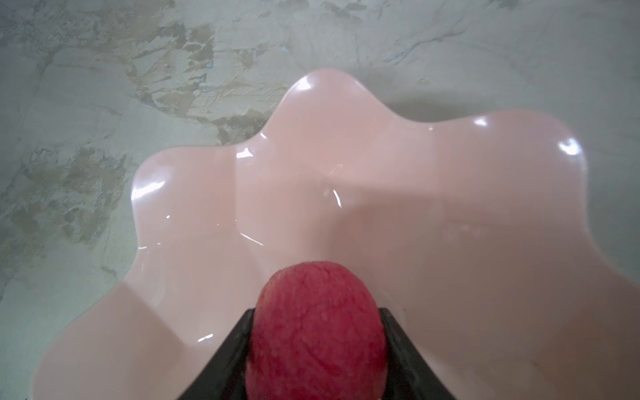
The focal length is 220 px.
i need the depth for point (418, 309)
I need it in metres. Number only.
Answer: 0.130
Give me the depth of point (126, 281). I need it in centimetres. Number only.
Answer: 12.0
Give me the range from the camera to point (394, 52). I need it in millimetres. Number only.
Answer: 189
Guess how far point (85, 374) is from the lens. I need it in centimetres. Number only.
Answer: 10.5
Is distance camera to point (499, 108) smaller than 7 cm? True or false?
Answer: false
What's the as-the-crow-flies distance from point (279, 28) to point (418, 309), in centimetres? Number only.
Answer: 25.1
